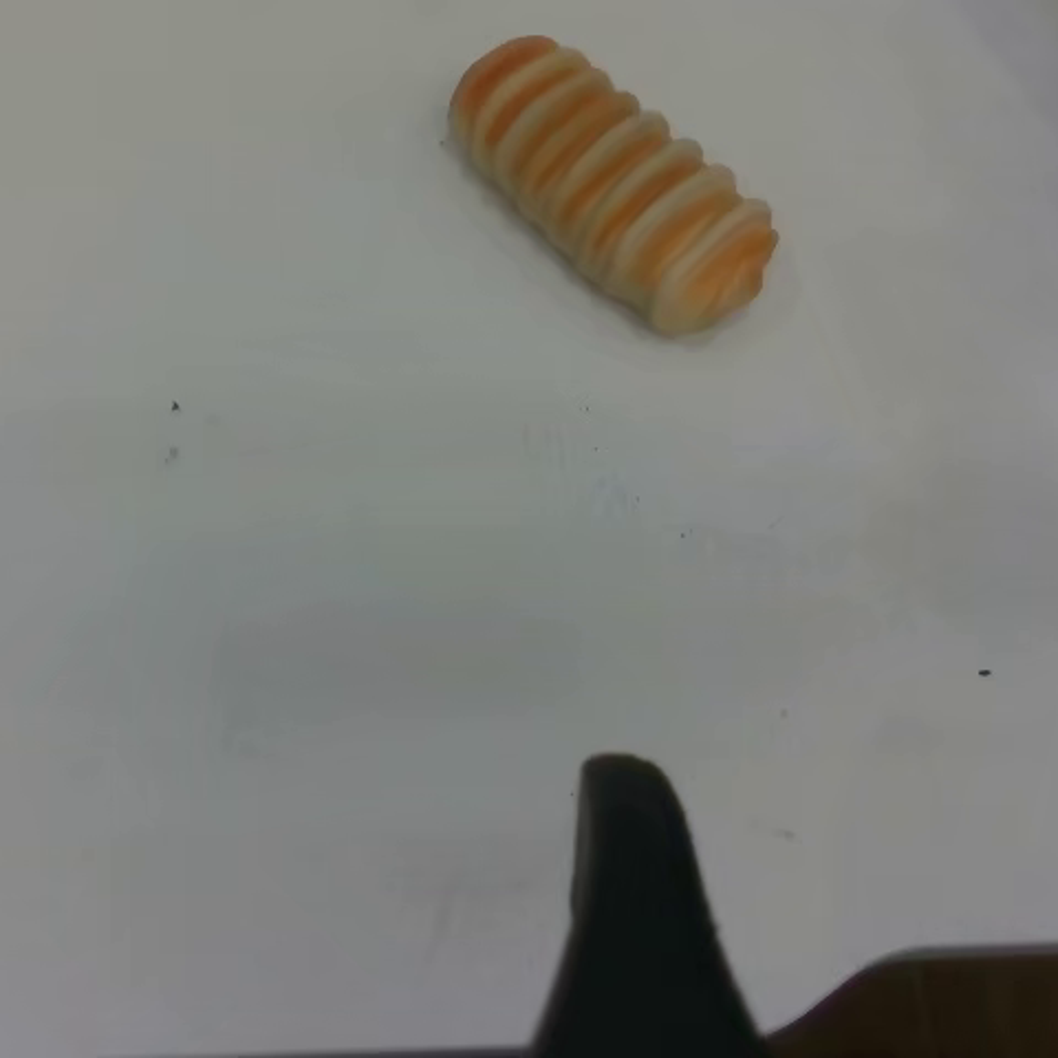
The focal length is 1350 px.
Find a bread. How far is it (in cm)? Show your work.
Position in the image: (616, 184)
Edges: (465, 71), (750, 301)
Apparent size = √((750 - 465)² + (301 - 71)²) = 366 px
Physical size ≈ 14.7 cm
Depth = focal length × physical size / apparent size = 1350 × 14.7 / 366 = 54.2 cm
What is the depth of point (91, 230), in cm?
54.0
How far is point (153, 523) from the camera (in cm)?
48.1
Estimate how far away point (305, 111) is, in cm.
56.7
